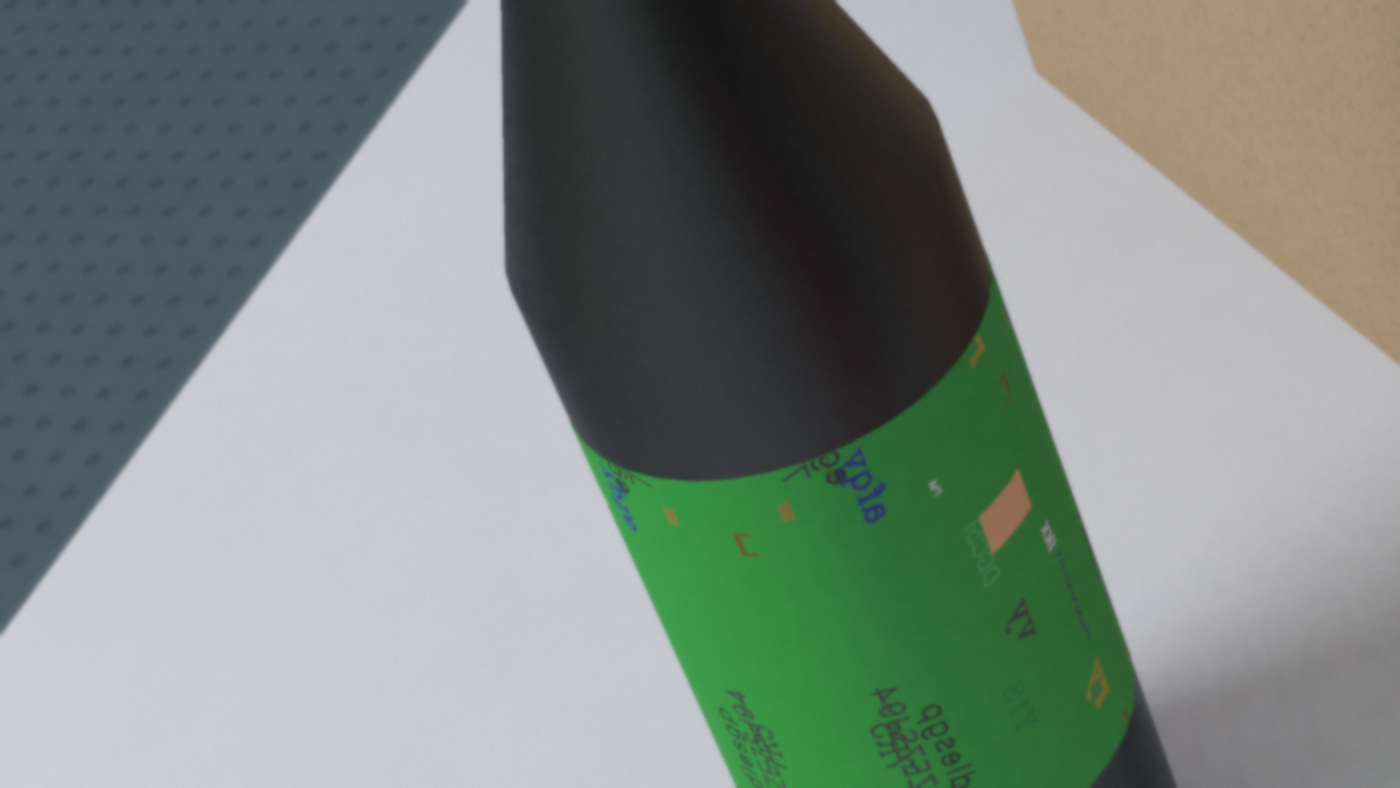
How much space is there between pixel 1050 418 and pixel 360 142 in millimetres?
1691

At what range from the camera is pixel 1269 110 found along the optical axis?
2.078ft

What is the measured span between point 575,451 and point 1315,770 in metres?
0.175

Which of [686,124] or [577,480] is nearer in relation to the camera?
[686,124]

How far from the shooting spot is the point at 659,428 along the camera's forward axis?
0.483m

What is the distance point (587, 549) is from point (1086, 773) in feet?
0.542

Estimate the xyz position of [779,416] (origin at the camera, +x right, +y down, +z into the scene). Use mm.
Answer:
(10, 3, 478)

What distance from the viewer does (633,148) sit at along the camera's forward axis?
18.26 inches

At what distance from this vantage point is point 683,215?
0.466 meters

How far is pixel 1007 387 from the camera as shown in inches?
19.71

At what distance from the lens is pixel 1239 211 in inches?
26.57

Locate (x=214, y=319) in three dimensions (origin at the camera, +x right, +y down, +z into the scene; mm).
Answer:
(-284, -44, 2223)

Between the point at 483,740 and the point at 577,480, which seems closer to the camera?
the point at 483,740

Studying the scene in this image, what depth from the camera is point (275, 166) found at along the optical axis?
2.333 meters

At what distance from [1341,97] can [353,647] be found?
0.201 m

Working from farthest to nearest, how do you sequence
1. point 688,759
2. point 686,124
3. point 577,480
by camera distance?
1. point 577,480
2. point 688,759
3. point 686,124

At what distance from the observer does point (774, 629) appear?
50.2cm

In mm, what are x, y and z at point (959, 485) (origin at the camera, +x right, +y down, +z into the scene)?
(34, 12, 495)

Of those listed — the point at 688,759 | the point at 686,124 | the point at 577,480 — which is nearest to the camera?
the point at 686,124

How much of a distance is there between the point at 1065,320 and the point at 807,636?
191 millimetres

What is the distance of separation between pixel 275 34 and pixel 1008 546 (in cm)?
199.8

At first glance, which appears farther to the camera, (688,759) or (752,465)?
(688,759)

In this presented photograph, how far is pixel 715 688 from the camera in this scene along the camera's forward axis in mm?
520
